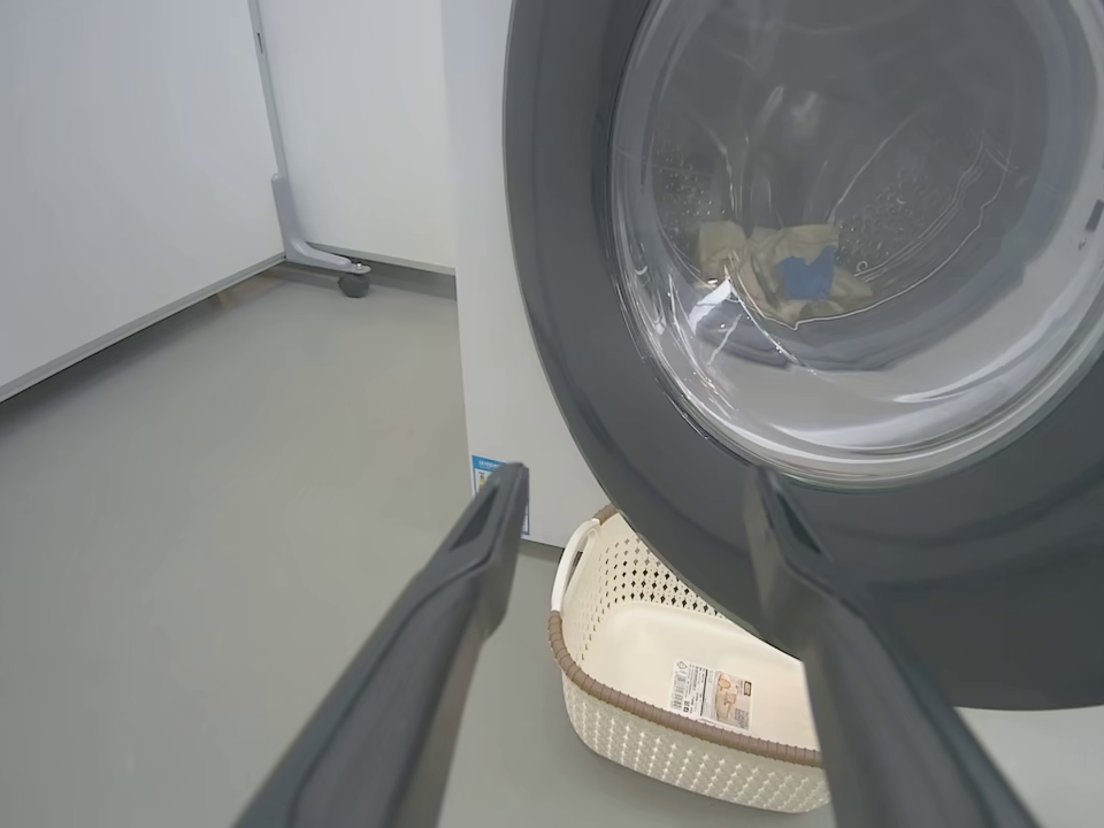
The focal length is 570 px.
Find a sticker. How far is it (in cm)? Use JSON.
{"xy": [708, 691], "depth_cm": 55.1}
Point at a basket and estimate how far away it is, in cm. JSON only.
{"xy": [648, 648], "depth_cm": 58.7}
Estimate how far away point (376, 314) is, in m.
1.17
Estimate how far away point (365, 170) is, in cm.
111.4
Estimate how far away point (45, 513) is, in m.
0.67
